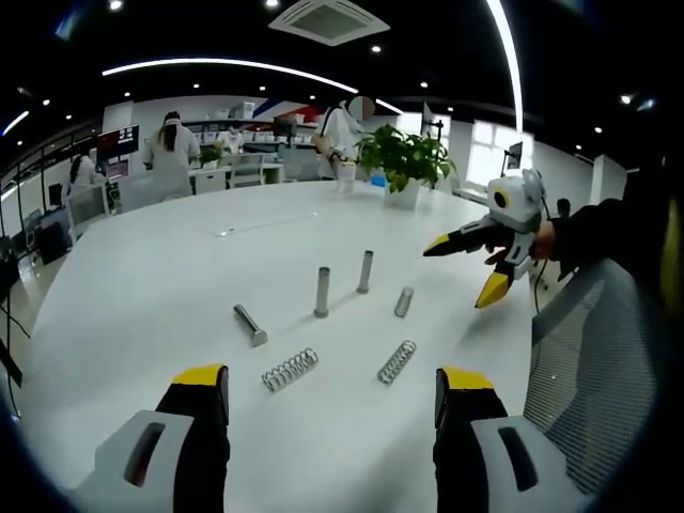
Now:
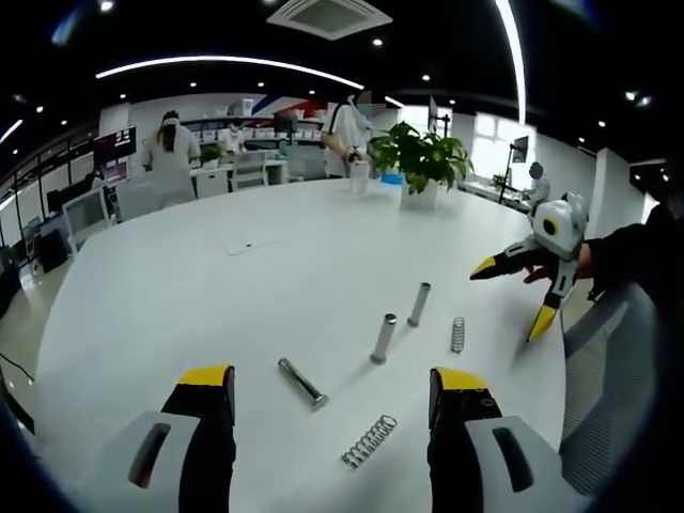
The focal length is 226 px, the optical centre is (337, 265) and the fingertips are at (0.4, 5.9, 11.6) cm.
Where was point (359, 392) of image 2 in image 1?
[298, 337]
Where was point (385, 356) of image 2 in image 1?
[327, 311]
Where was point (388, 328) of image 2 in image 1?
[323, 280]
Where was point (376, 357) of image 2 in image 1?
[318, 311]
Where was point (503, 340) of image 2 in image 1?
[458, 314]
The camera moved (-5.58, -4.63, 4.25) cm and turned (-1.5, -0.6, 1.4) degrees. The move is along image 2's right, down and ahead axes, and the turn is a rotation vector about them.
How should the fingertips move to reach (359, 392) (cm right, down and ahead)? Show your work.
Match in image 1: (298, 337)
Lens distortion: too large to triangulate
Depth by eye ~ 18.1 cm
Right of the camera ~ 2.0 cm
Down from the camera ~ 11.5 cm
From the fingertips = (right, down, depth) - fingertips = (2.0, 11.5, 18.1) - (0.4, 5.9, 11.6) = (1.6, 5.6, 6.5) cm
Would the fingertips close on that exact spot? no
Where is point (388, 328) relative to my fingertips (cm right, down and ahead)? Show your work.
Match in image 1: (323, 280)
Lens distortion: small
Without the rotation = (323, 280) rotated by (1.5, 0.6, -1.4) degrees = (326, 274)
Disparity in x = 326 - 388 = -62 px
Pixels from centre = 326 - 337 = -11 px
Depth = (focal length * move right - pixels from centre * move ahead) / disparity = (226 * (-5.58) - (-11) * 4.25) / (-62) = (-1261.08 - (-46.75)) / (-62) = -1214.33 / (-62) = 19.6 cm
Right of the camera ~ 4.6 cm
Down from the camera ~ 5.7 cm
From the fingertips = (right, down, depth) - fingertips = (4.6, 5.7, 19.6) - (0.4, 5.9, 11.6) = (4.2, -0.2, 8.0) cm
Would the fingertips close on that exact spot? no
